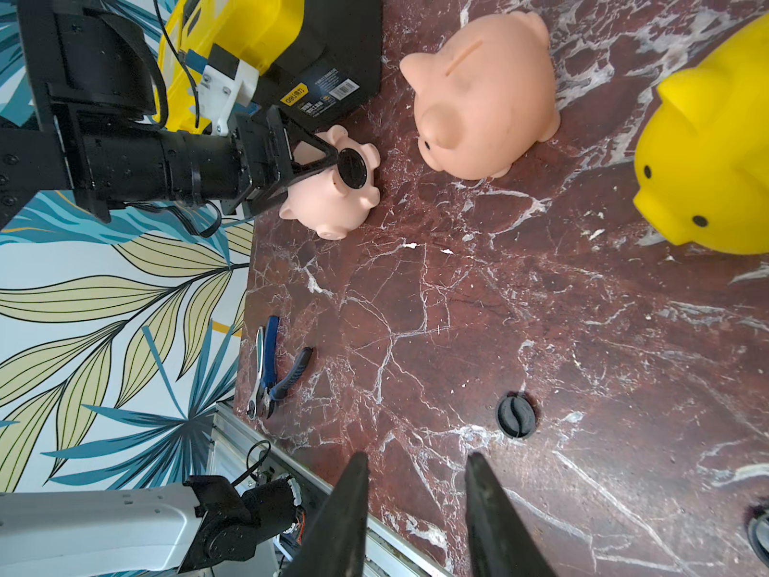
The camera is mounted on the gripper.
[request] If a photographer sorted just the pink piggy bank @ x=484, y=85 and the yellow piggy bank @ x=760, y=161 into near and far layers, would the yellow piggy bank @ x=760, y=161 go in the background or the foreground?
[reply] the foreground
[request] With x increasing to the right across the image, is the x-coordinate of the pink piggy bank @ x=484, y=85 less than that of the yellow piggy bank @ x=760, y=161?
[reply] yes
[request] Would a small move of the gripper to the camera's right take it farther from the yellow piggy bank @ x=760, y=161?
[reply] no
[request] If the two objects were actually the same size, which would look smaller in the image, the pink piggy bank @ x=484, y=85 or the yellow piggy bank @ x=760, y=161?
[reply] the pink piggy bank
